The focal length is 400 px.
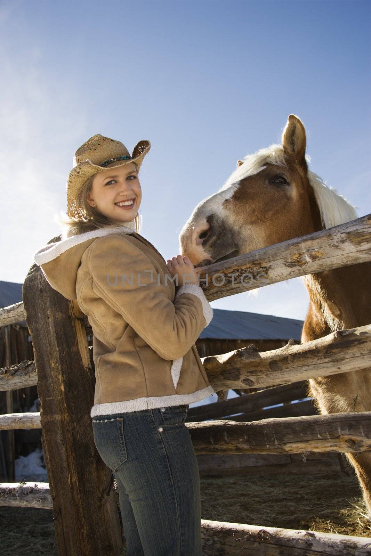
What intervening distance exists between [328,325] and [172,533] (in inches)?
72.5

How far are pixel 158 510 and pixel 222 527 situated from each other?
1.02m

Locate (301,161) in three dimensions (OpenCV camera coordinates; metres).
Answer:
(0.90, -0.90, 3.13)

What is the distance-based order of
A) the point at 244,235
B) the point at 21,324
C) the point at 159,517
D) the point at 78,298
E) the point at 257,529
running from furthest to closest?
the point at 21,324 → the point at 244,235 → the point at 257,529 → the point at 78,298 → the point at 159,517

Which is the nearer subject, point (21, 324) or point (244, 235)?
point (244, 235)

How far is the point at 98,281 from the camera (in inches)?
62.4

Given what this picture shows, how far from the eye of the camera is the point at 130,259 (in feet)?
5.29

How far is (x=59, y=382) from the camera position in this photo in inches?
90.3

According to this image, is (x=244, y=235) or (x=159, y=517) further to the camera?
(x=244, y=235)

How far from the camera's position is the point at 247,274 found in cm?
206

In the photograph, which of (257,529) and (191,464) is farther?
(257,529)

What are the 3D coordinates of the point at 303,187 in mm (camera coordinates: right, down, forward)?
(894, -687, 3070)

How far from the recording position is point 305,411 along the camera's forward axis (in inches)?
257

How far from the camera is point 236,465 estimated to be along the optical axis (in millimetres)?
6199

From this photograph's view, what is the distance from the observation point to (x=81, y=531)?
2146 mm

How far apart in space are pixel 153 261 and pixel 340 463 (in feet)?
16.9

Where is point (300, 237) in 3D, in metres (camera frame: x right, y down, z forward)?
(0.56, -0.19, 1.95)

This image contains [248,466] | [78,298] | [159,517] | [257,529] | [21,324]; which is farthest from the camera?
[21,324]

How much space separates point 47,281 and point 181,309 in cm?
109

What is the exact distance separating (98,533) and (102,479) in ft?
0.87

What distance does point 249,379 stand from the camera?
2.07 metres

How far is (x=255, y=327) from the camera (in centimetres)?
1578

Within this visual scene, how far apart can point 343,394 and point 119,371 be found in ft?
5.64
